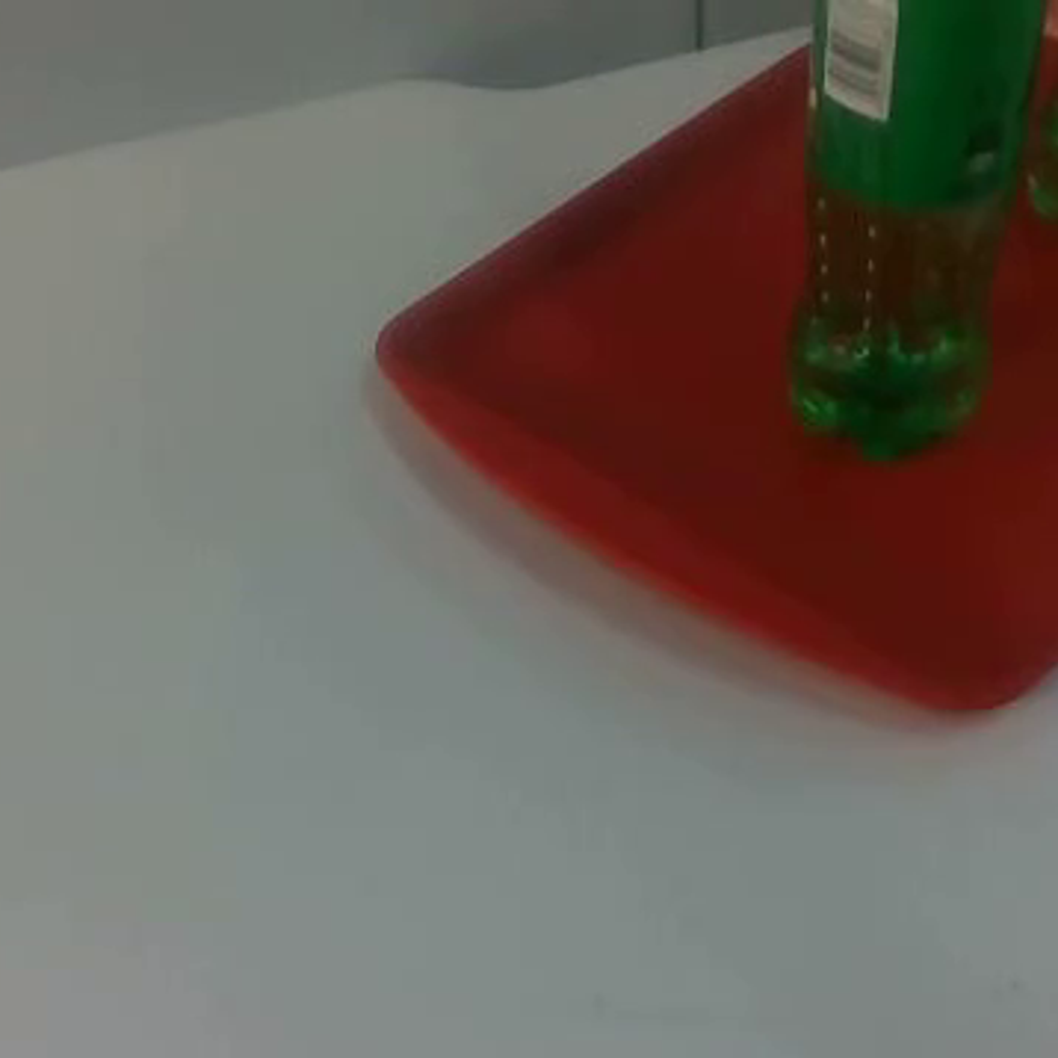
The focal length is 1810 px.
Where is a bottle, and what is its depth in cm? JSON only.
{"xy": [917, 81], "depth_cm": 47.5}
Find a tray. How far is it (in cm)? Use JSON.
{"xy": [601, 362], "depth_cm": 62.2}
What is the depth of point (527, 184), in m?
0.700
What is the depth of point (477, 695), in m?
0.529
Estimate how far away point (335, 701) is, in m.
0.531
